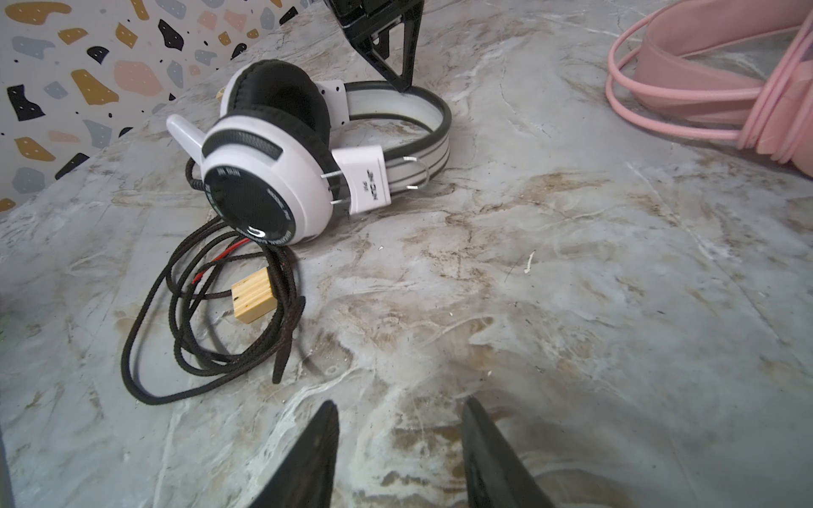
Operator: Does moving the wooden block at 252,299 rightward, as the camera sees it, eat into the gap between it and the pink headphones?
Robot: yes
Operator: In top-left-origin pixel coordinates, is the y of the pink headphones minus the y of the wooden block at 252,299 positive or negative?
Robot: negative
Operator: If a robot told to pick up whichever of the pink headphones or the wooden block at 252,299 is on the right grabbed the wrong one, which did it grab?
Robot: the wooden block
Operator: Moving your eyes downward from the top of the picture, which do you hit first: the pink headphones or the wooden block at 252,299?
Robot: the pink headphones
